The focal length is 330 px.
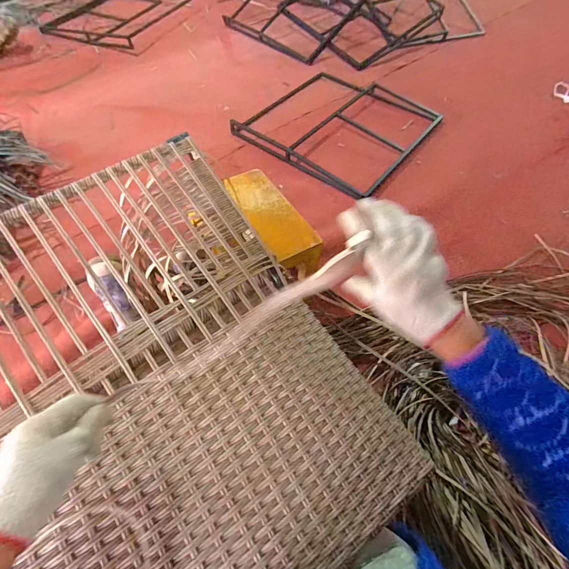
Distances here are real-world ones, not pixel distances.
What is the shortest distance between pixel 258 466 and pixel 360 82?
1.832 metres

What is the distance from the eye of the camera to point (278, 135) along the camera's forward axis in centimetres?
131.6

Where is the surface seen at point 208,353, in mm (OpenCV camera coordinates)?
(-108, 97, 466)

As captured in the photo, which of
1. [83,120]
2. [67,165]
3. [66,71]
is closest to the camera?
[67,165]

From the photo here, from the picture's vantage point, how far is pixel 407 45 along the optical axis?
1.791m

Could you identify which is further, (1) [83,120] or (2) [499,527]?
(1) [83,120]

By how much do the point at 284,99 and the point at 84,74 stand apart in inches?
38.36

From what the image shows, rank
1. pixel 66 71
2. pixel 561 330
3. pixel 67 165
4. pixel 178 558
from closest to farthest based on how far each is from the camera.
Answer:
pixel 178 558 → pixel 561 330 → pixel 67 165 → pixel 66 71

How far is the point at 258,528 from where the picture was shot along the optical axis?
0.400 meters

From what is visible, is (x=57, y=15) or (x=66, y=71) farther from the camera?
(x=57, y=15)

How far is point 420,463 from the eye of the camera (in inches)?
17.67

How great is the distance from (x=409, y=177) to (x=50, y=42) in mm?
1959

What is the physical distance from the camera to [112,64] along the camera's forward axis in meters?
1.628

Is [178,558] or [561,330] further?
[561,330]

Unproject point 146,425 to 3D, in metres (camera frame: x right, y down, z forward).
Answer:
(-0.176, 0.181, 0.422)

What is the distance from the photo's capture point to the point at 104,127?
1389mm

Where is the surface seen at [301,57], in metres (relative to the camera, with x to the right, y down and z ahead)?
(0.086, -1.173, 1.703)

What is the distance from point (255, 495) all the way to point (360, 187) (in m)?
1.101

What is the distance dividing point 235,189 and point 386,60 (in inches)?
60.93

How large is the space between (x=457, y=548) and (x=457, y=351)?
522mm

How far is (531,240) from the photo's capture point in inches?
41.51

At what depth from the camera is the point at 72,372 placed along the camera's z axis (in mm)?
426

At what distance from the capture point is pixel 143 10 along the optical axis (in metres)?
1.984
